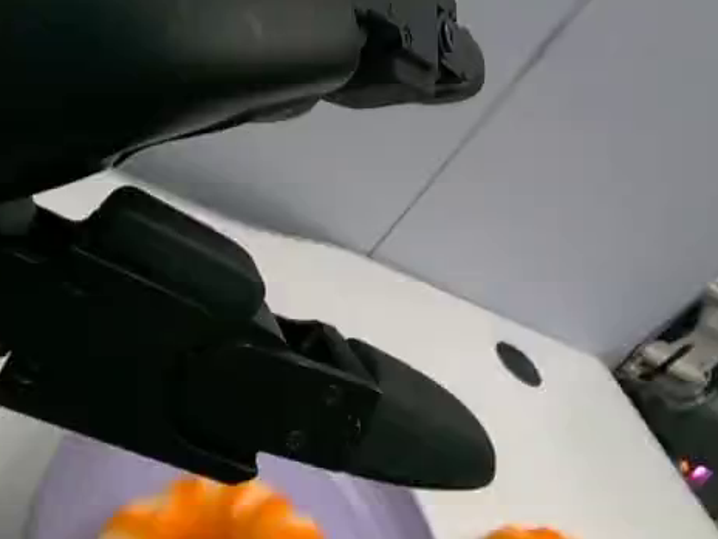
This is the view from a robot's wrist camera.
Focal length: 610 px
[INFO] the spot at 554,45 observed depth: 431 millimetres.
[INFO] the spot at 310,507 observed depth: 317 millimetres.
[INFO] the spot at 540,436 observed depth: 504 millimetres.
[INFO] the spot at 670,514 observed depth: 532 millimetres.
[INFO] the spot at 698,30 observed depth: 437 millimetres.
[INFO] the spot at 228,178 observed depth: 471 millimetres.
